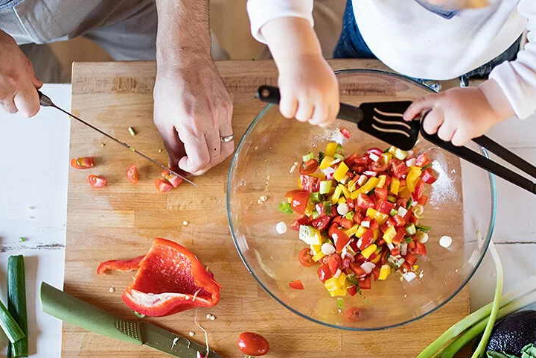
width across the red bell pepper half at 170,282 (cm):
8
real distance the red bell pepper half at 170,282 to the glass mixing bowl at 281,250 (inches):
5
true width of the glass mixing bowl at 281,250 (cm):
28
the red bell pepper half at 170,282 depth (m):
0.80
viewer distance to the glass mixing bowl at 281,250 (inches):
31
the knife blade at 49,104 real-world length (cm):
20
